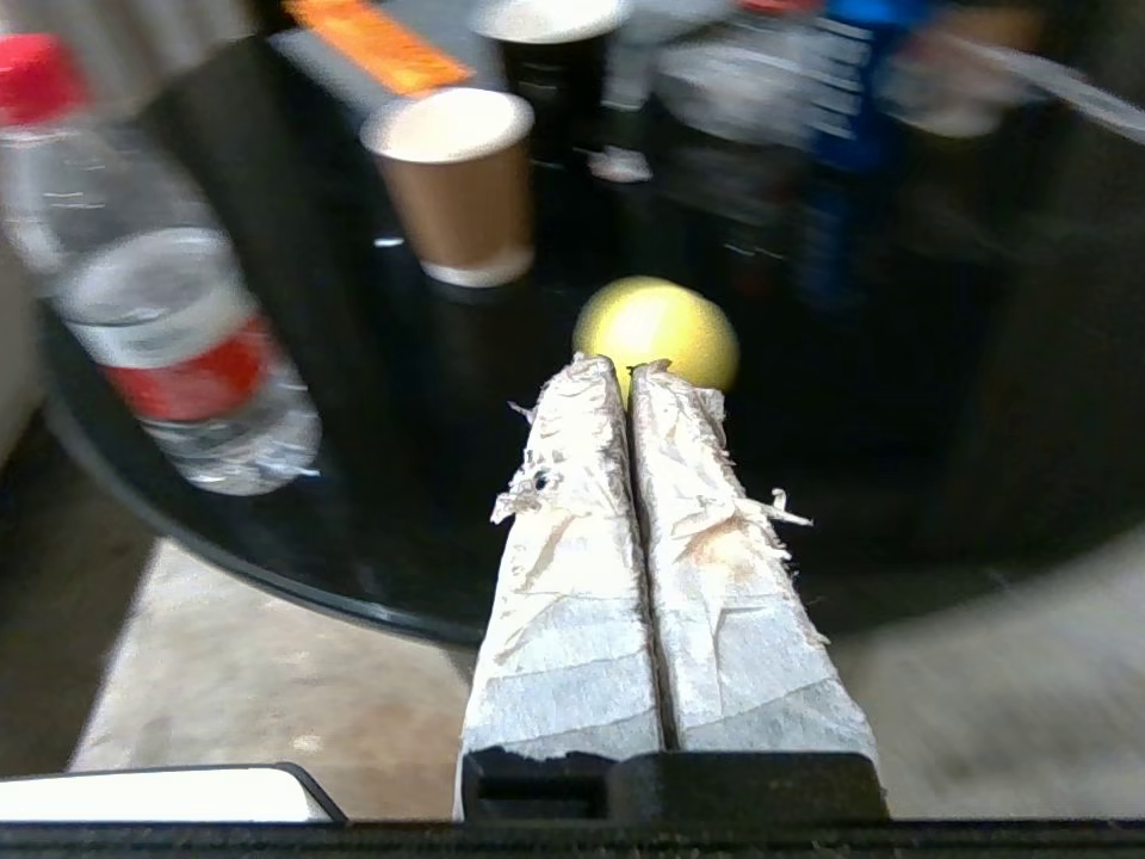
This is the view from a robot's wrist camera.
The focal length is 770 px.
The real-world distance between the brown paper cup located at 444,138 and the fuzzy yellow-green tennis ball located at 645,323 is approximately 7in.
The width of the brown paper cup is 3in.
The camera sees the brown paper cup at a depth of 17in.
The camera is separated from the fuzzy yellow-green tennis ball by 14in.
